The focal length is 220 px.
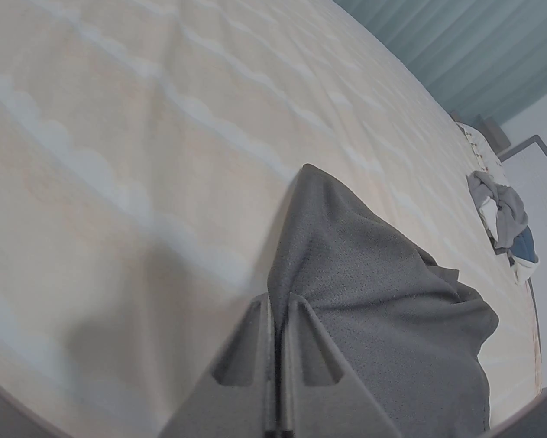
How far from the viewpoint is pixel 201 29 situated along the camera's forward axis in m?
0.159

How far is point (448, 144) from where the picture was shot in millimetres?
564

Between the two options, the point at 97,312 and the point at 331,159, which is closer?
the point at 97,312

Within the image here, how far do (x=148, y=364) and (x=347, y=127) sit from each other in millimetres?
248

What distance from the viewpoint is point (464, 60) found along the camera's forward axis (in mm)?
927

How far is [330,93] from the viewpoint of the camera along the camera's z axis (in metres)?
0.234

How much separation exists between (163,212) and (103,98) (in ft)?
0.255

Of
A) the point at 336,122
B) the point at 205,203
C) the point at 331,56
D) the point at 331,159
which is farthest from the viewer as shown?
the point at 331,56

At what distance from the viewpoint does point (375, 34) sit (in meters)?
1.008

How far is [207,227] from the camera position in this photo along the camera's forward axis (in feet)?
0.359

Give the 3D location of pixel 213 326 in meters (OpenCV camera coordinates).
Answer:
(-0.026, 0.047, 0.094)

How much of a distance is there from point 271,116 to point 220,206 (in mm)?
92

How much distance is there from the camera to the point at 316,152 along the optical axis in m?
0.178

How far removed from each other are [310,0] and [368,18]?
0.845 meters

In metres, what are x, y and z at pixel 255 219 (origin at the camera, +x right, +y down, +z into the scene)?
(-0.010, 0.001, 0.126)

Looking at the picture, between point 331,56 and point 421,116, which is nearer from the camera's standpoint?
point 331,56

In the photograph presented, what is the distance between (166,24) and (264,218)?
0.608ft

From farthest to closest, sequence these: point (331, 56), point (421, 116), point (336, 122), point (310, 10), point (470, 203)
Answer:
1. point (421, 116)
2. point (470, 203)
3. point (310, 10)
4. point (331, 56)
5. point (336, 122)

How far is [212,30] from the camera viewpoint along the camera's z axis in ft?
0.546

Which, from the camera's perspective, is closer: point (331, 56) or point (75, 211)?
point (75, 211)

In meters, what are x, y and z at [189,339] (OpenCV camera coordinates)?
(-0.034, 0.051, 0.087)

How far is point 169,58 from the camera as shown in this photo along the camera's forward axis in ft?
0.426

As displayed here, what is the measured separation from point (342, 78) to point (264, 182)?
246 mm
